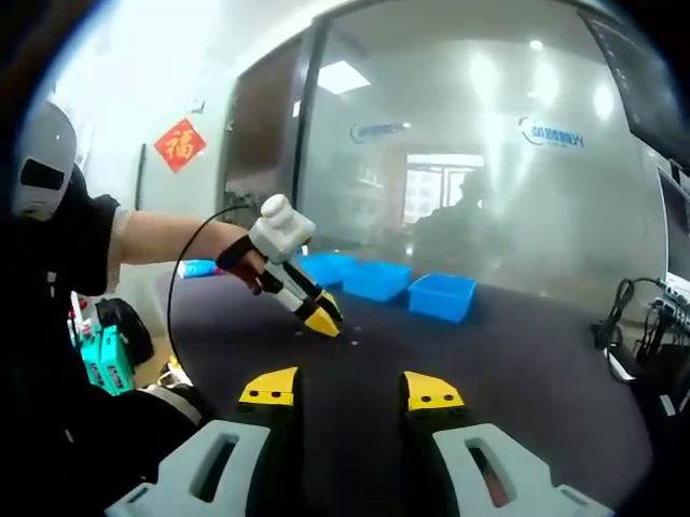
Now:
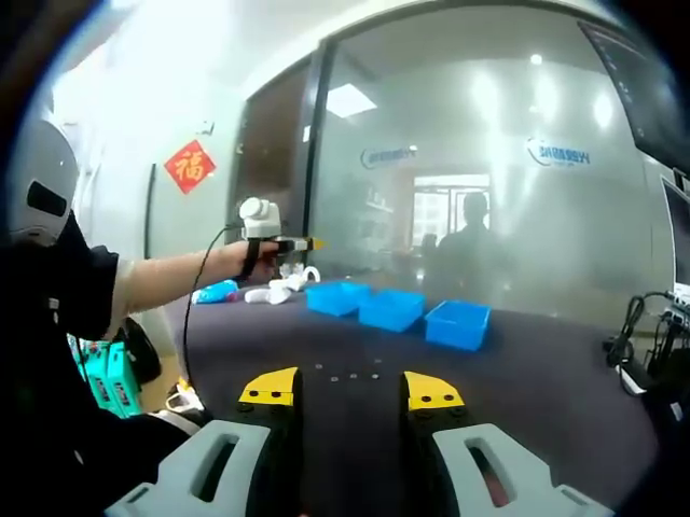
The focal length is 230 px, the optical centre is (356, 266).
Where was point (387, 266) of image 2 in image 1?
[377, 241]
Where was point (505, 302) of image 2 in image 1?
[493, 278]
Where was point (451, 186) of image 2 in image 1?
[444, 165]
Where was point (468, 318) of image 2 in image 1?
[453, 290]
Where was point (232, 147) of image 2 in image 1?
[222, 124]
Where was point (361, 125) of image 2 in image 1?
[354, 101]
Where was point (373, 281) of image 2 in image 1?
[360, 254]
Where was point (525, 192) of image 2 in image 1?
[518, 172]
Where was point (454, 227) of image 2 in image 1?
[446, 205]
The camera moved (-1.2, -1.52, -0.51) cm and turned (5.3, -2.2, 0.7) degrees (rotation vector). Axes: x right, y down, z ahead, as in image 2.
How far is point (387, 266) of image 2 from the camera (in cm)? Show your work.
Match in image 1: (377, 241)
Lens distortion: small
With the camera's turn undone = (377, 241) rotated by (-5.3, 2.2, -0.7) degrees = (386, 262)
Parallax in y = 262 − 266 = -4 px, too small to triangulate
Depth by eye ≈ 85.1 cm
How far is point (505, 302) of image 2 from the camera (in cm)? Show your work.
Match in image 1: (493, 278)
Lens distortion: too large to triangulate
Depth by eye ≈ 61.0 cm
